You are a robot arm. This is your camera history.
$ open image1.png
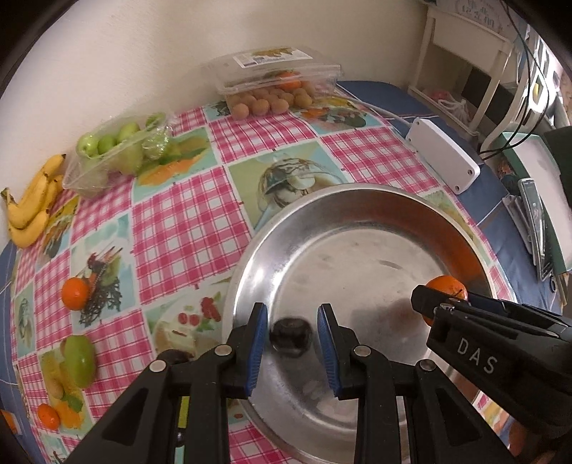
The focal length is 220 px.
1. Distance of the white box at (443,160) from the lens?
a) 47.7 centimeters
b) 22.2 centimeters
b
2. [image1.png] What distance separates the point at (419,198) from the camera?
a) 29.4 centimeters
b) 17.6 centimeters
b
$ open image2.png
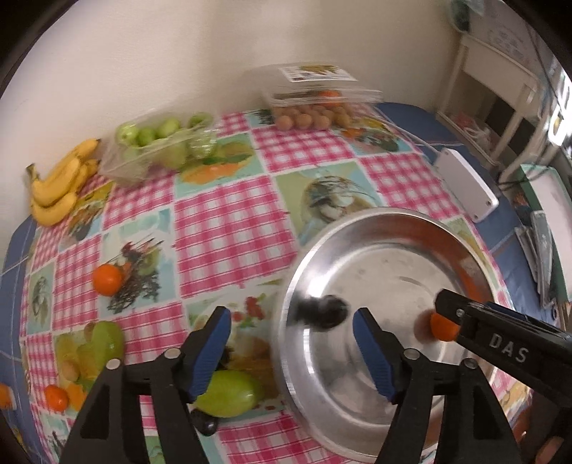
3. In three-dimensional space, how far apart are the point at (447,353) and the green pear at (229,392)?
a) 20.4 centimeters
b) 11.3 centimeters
a
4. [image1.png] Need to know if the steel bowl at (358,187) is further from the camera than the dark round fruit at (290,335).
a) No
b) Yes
b
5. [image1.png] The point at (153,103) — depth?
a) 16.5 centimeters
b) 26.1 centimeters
b
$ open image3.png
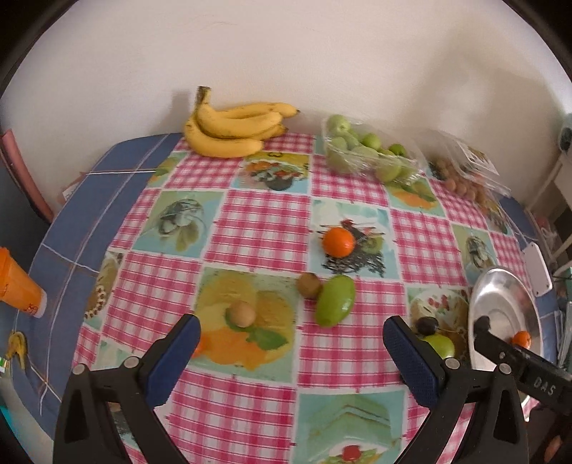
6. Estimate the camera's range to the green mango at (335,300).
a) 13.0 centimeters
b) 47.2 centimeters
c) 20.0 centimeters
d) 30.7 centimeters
c
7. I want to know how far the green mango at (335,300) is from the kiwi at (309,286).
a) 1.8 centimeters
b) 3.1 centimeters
b
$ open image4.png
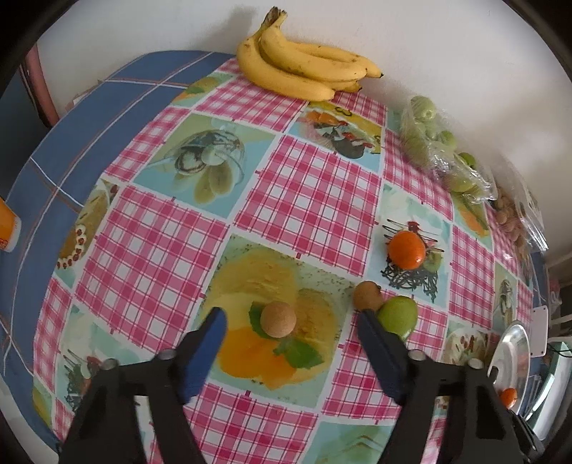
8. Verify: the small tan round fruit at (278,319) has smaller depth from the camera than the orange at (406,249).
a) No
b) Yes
b
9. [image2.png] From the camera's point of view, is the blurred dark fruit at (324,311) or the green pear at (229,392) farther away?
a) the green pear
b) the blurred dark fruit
b
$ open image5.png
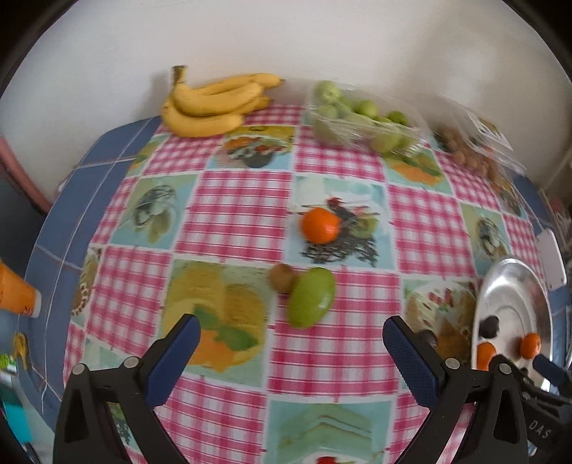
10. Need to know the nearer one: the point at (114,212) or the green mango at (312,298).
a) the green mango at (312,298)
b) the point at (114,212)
a
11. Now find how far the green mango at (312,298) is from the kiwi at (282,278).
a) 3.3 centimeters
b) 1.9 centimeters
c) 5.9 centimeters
a
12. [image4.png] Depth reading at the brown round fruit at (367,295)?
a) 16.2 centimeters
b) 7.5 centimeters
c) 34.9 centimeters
a
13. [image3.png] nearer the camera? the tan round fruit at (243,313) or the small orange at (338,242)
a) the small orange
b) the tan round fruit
b
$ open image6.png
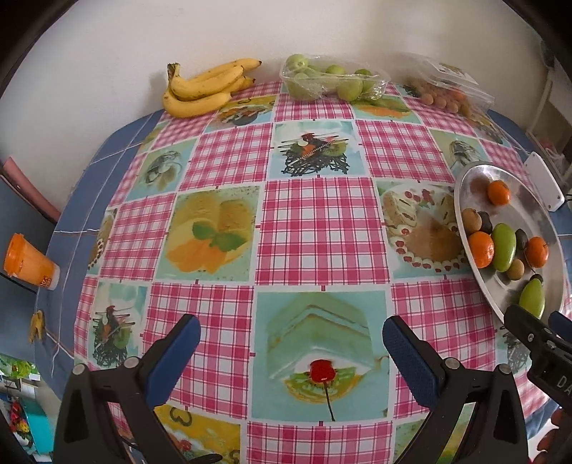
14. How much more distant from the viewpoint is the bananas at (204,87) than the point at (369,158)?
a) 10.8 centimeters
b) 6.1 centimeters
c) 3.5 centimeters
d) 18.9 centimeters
b
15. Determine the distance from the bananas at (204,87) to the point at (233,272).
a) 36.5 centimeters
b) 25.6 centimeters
a
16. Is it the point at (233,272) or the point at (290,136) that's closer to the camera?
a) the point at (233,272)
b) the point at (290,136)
a
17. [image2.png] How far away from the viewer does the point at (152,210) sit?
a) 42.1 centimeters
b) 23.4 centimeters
b
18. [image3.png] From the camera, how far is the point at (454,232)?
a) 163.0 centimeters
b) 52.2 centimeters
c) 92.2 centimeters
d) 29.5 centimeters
d
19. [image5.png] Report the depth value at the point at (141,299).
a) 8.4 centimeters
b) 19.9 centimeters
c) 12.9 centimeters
b
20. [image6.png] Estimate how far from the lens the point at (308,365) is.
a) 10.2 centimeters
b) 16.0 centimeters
b
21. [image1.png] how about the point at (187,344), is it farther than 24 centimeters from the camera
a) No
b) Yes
a
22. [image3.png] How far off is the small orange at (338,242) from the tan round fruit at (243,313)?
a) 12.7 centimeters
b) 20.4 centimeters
a
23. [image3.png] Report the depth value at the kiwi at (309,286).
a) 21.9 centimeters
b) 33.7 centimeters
a
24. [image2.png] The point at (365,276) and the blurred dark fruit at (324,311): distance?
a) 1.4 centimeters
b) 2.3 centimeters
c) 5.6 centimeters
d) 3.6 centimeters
c
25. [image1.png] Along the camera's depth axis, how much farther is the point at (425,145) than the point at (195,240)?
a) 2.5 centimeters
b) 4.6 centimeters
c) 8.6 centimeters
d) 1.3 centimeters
b
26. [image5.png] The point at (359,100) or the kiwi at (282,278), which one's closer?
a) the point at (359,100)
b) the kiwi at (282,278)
b
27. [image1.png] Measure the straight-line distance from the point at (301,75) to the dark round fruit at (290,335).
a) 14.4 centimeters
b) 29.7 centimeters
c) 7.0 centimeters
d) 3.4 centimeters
b
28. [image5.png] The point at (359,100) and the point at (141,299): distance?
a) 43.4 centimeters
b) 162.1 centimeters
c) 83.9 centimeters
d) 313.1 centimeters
a
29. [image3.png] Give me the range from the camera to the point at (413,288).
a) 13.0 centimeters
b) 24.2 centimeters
b
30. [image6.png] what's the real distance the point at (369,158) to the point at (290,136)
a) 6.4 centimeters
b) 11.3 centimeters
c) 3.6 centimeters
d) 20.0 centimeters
b
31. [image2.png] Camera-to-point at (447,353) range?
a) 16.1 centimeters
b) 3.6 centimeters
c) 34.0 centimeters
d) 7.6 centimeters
a
